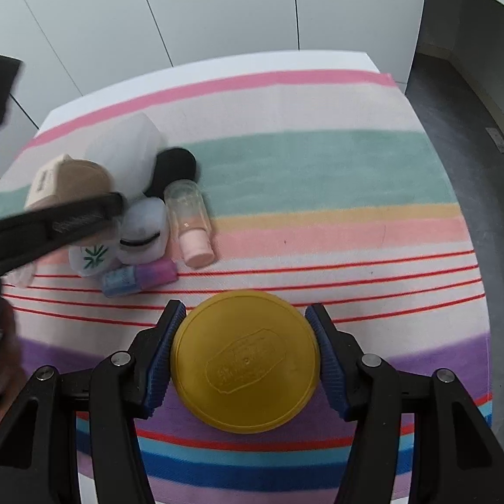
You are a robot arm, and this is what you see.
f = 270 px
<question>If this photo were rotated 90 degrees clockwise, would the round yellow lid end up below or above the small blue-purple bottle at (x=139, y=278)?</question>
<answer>Below</answer>
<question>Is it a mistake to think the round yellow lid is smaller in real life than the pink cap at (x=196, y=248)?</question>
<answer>Yes</answer>
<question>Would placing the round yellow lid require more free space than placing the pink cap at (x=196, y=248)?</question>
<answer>Yes</answer>
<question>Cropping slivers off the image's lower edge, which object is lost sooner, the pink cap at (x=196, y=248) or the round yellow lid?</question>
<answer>The round yellow lid</answer>
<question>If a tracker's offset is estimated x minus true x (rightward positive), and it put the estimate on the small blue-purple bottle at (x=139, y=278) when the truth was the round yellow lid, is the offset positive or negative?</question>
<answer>Negative</answer>
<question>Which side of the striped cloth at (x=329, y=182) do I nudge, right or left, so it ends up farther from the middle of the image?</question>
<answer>Left</answer>
